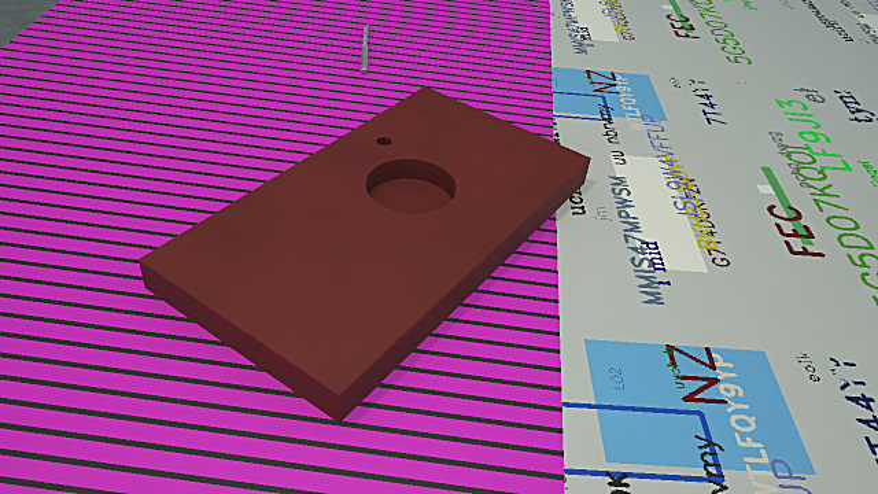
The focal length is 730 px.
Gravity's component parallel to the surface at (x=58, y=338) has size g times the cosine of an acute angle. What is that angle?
90 deg

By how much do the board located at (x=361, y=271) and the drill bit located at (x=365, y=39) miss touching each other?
5.3 cm

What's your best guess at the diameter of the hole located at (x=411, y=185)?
4.4 cm

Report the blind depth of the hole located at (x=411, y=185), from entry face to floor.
1.2 cm

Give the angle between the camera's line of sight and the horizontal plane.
41 deg

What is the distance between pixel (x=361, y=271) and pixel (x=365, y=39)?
24.3 cm

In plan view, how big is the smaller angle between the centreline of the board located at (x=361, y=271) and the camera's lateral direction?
54 deg

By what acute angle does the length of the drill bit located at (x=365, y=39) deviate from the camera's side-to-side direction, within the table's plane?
88 deg

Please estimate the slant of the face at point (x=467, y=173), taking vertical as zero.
90 deg

